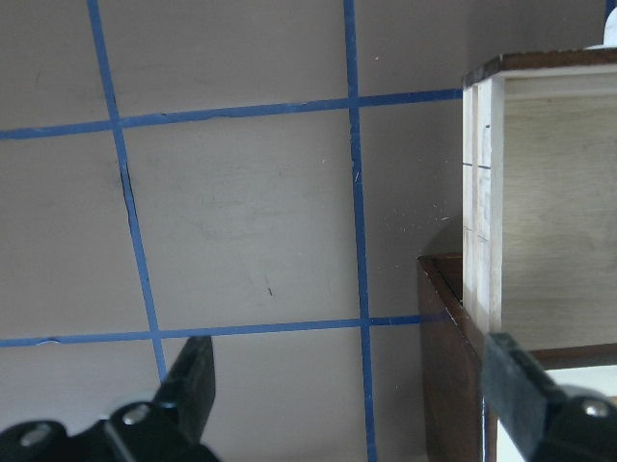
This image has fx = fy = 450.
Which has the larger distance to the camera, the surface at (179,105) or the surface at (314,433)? The surface at (314,433)
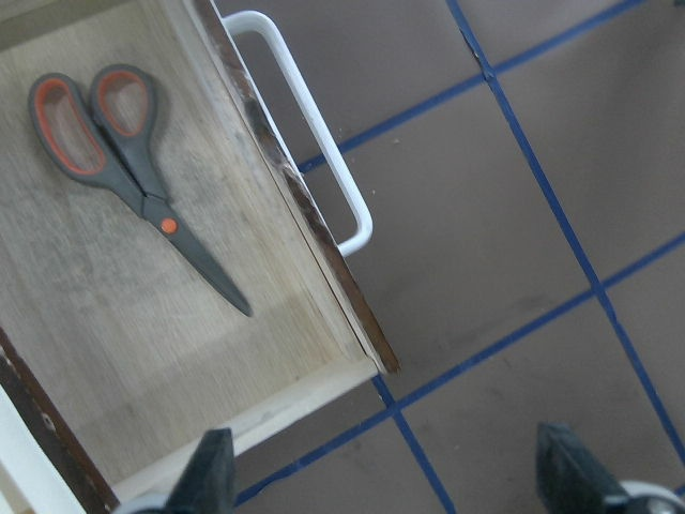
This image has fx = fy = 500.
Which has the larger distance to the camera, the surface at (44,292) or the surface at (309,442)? The surface at (309,442)
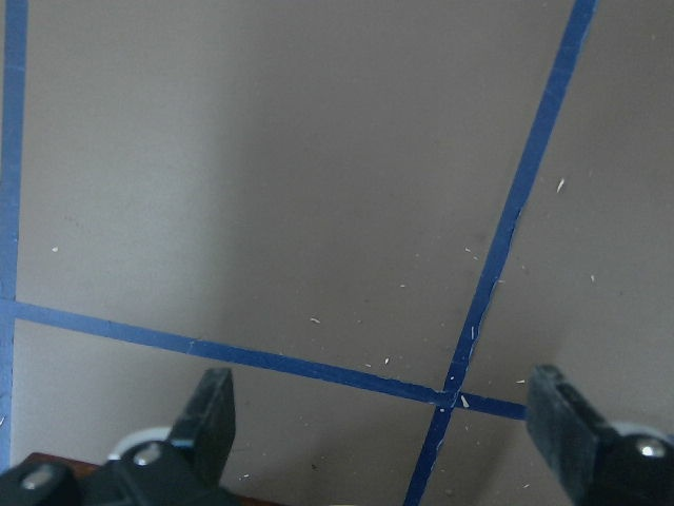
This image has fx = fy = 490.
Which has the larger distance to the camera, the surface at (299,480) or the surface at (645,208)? The surface at (299,480)
